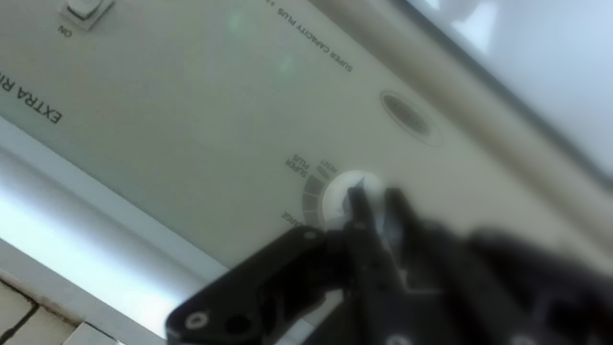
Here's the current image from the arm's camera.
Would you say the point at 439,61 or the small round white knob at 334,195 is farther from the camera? point at 439,61
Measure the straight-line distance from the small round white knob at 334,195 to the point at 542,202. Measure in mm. 146
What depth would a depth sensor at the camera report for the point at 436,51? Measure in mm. 219
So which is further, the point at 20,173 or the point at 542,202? point at 542,202
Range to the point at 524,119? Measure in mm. 229
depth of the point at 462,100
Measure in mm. 230
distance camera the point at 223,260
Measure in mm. 178
